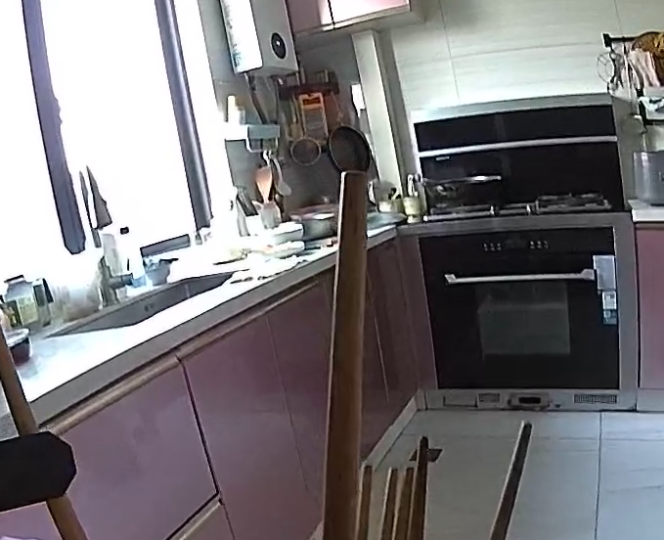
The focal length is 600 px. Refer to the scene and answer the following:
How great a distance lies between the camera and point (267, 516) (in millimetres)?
1325

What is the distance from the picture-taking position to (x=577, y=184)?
7.797 ft

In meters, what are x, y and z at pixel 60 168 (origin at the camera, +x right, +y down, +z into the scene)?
(-0.820, -0.352, 1.710)

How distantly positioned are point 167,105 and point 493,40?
1425mm

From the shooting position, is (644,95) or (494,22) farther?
(494,22)

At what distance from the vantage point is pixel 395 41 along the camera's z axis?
8.931 ft

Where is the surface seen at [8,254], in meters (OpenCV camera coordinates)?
(-0.896, -0.090, 1.519)

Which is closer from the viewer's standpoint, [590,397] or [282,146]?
[590,397]

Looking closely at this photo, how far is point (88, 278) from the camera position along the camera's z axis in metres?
1.518

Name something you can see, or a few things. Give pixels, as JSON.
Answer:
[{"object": "chopstick", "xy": [346, 391]}]

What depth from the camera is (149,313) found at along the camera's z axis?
1504 mm

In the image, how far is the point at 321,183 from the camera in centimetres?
278.1

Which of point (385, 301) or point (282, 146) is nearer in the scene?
point (385, 301)

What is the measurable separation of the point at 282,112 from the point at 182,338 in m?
1.772

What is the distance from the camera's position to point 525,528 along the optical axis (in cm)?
151.5

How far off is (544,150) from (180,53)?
60.25 inches

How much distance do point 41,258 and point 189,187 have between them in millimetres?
839

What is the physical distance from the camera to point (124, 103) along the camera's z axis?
6.736 feet
